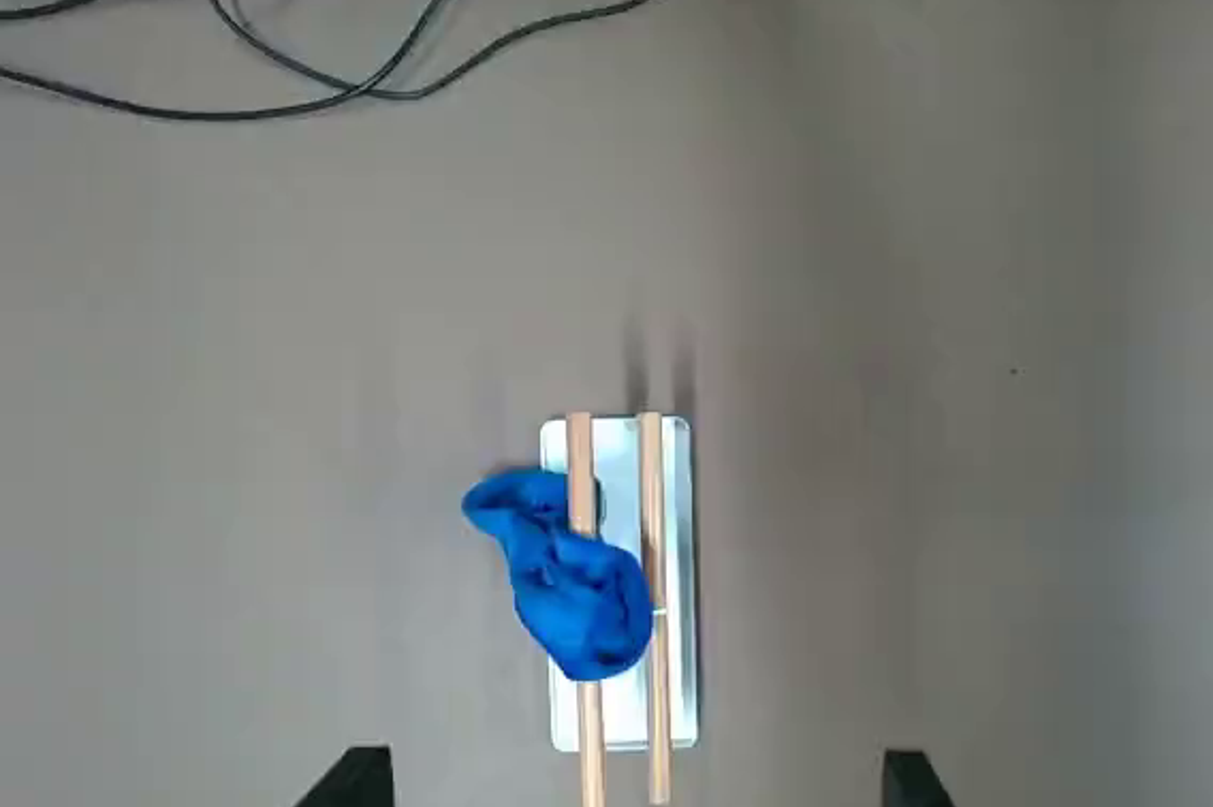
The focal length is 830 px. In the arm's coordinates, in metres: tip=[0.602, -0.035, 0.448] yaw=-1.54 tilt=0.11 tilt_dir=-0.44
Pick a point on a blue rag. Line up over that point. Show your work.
Blue rag: at (566, 573)
Going straight down, the gripper lands at: (654, 562)
Gap right in the image: about -0.047 m
Gap up in the image: about -0.002 m
Image right, in the arm's axes = (cos(yaw), sin(yaw)) = (cos(-1.54), sin(-1.54)) = (0.031, -1.000)
Image up, in the arm's axes = (-sin(yaw), cos(yaw)) = (1.000, 0.031)
Move = gap right * image right + gap up * image up = -0.047 * (0.031, -1.000) + (-0.002) * (1.000, 0.031) = (-0.003, 0.047) m
Goal = tip + move = (0.602, -0.035) + (-0.003, 0.047) = (0.599, 0.012) m
Distance to move = sqrt((-0.003)^2 + 0.047^2) = 0.047 m
Already lined up (within 0.02 m)? 0.047 >= 0.02, so no
